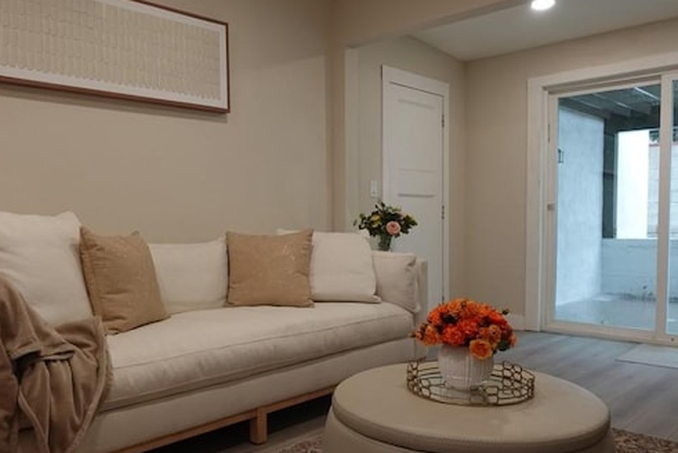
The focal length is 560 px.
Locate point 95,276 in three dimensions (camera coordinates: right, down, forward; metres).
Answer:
(-0.99, 0.20, 2.21)

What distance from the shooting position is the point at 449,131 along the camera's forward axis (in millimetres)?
5015

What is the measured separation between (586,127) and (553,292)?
1400mm

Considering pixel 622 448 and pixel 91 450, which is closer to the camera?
pixel 91 450

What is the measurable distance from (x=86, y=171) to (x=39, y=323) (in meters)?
1.21

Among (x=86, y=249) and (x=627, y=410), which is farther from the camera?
(x=627, y=410)

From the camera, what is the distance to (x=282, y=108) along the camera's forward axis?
3676mm

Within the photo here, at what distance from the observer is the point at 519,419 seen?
1.44m

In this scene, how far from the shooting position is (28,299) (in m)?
1.97

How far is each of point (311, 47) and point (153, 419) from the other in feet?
9.10

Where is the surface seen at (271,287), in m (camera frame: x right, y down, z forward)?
(-0.35, 0.32, 2.86)

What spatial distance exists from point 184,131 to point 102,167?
531 mm

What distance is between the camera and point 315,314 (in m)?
2.65

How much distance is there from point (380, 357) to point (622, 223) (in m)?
2.71

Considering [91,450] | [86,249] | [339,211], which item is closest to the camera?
[91,450]

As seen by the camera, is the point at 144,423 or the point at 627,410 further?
the point at 627,410

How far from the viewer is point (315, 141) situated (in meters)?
3.90

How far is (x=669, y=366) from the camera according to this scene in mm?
3617

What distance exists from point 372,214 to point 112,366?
87.9 inches

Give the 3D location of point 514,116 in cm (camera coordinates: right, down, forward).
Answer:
(151, -94, 492)

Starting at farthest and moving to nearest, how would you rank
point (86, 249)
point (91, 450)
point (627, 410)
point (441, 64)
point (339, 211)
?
point (441, 64) > point (339, 211) > point (627, 410) > point (86, 249) > point (91, 450)

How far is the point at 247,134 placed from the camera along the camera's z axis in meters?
3.46

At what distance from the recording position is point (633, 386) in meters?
3.20
